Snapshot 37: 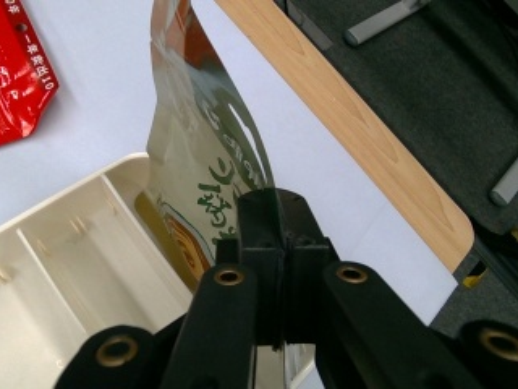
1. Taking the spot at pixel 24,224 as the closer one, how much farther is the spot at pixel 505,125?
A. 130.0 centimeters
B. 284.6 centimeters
A. 130.0 centimeters
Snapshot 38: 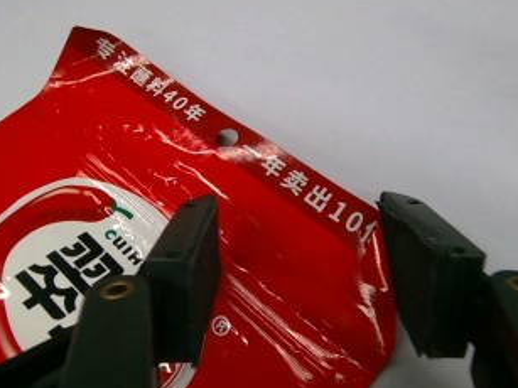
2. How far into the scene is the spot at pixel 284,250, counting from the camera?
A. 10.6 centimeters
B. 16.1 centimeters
A. 10.6 centimeters
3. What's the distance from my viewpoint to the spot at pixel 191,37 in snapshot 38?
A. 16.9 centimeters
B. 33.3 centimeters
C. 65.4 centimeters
A. 16.9 centimeters
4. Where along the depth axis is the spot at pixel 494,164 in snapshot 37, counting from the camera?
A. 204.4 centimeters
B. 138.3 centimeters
B. 138.3 centimeters
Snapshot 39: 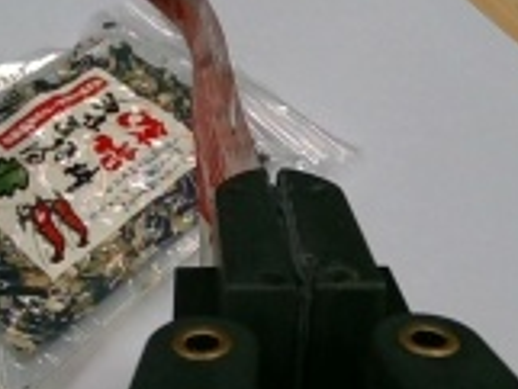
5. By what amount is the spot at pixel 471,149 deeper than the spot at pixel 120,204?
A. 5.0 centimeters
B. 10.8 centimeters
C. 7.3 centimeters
C. 7.3 centimeters
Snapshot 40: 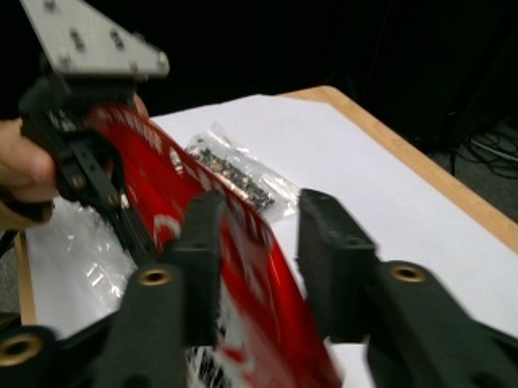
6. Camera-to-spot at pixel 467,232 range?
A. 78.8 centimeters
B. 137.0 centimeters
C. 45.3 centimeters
C. 45.3 centimeters
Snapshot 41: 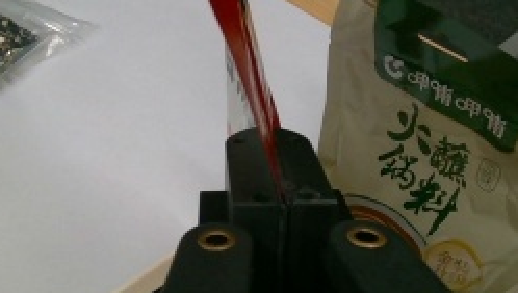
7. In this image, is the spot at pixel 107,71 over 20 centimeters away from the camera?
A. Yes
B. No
A. Yes
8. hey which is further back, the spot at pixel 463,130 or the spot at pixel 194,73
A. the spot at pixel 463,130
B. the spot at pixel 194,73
B. the spot at pixel 194,73
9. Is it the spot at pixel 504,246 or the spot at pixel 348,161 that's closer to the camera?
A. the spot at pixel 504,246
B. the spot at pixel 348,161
A. the spot at pixel 504,246
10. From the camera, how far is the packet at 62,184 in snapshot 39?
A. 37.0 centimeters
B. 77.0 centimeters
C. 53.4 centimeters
A. 37.0 centimeters
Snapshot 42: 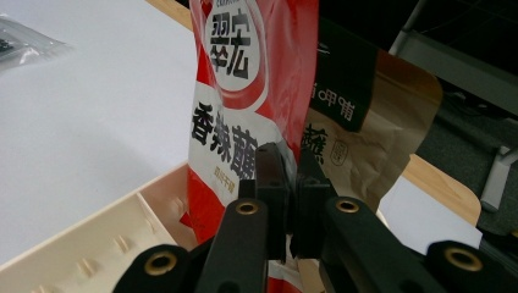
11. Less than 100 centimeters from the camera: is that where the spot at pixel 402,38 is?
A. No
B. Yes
A. No
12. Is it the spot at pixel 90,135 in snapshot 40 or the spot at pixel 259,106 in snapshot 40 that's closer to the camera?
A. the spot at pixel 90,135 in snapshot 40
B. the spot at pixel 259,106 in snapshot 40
A. the spot at pixel 90,135 in snapshot 40
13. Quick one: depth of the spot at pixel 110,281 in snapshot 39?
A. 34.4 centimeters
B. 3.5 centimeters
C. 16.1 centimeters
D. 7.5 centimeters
A. 34.4 centimeters
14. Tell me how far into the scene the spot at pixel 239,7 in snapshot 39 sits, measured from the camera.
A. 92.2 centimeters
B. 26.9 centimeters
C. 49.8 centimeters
C. 49.8 centimeters
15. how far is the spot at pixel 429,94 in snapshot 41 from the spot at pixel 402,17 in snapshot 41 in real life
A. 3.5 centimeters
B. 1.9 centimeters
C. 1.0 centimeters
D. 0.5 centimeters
A. 3.5 centimeters
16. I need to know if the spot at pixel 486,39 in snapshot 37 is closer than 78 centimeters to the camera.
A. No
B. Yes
A. No
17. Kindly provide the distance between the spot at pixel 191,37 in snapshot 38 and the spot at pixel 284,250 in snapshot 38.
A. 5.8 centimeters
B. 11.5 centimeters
B. 11.5 centimeters
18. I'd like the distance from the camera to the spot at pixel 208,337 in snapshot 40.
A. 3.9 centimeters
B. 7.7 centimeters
B. 7.7 centimeters
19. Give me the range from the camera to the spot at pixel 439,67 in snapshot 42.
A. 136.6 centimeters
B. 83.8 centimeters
A. 136.6 centimeters
